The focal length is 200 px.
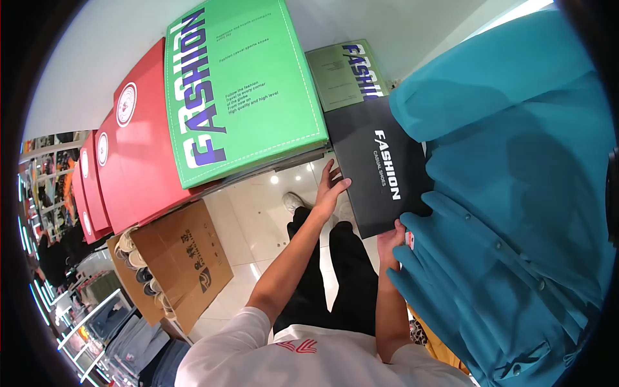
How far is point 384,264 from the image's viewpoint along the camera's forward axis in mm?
504

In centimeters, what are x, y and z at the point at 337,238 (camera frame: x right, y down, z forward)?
(8.9, 22.3, 102.8)

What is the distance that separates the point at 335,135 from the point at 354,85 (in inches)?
8.55

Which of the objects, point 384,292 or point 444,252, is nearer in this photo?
point 444,252

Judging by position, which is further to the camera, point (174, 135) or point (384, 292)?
point (384, 292)

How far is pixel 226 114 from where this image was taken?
8.20 inches

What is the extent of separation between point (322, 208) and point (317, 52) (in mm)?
488

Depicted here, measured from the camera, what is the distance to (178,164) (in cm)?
22.4

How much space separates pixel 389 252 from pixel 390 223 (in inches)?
3.38

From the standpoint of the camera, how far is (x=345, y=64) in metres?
0.505

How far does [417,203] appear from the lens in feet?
1.516

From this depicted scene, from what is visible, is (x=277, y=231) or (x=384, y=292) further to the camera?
(x=277, y=231)

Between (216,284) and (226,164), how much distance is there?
1.302 m

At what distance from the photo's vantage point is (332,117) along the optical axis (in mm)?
430

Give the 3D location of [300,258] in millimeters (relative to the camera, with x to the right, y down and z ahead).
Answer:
(-43, 141, 432)

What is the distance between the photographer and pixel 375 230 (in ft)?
1.596

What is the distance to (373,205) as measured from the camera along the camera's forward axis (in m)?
0.477

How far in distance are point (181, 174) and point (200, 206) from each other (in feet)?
4.055

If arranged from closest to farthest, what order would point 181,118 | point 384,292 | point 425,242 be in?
1. point 181,118
2. point 425,242
3. point 384,292

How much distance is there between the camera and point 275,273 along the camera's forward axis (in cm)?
39.2

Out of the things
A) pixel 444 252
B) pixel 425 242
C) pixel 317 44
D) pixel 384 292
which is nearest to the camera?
pixel 444 252

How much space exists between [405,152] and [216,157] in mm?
400

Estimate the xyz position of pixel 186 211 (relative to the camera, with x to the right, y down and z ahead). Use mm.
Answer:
(-878, 96, 1085)
